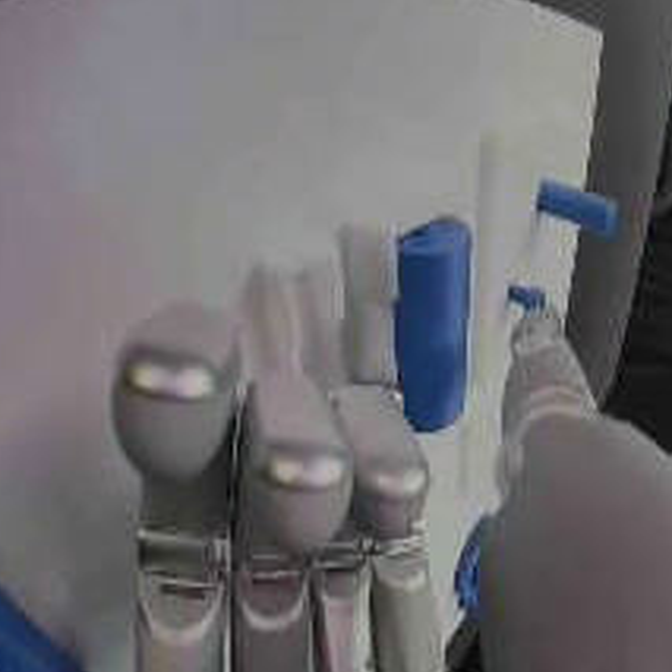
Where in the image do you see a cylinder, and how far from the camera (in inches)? (430, 320), 5.4 in
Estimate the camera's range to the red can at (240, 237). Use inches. This photo doesn't show any red can.
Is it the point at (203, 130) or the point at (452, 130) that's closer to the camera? the point at (203, 130)
